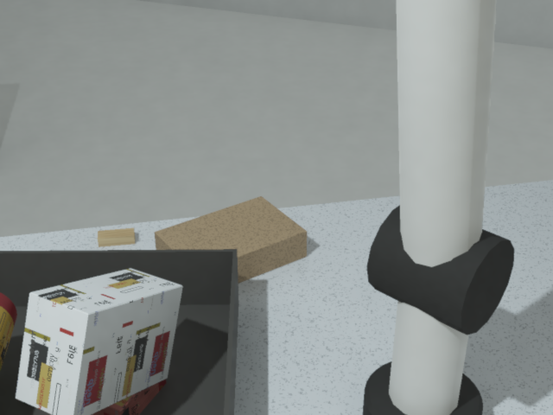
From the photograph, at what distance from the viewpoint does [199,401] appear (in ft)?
2.512

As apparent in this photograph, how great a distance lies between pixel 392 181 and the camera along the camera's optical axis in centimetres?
260.3

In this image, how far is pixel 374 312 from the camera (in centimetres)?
88.7

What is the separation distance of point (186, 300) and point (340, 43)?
3.005m

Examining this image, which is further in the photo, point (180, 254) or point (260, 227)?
point (260, 227)

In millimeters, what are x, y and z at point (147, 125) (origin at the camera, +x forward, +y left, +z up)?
(2968, 481, 304)

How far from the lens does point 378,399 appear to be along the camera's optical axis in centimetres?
72.3

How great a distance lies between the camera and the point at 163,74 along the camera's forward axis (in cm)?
340.3

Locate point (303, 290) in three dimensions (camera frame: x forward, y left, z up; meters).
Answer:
(0.921, -0.031, -0.096)

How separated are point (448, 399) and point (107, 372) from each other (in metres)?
0.293

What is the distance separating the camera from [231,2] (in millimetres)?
4137

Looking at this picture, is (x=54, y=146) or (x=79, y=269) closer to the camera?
(x=79, y=269)

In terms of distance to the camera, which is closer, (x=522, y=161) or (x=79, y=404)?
(x=79, y=404)

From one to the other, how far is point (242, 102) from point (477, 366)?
2.434 m

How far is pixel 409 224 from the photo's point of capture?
23.91 inches

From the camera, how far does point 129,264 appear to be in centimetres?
86.4

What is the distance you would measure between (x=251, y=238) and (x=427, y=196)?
0.396 meters

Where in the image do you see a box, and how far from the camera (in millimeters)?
(244, 232), 956 millimeters
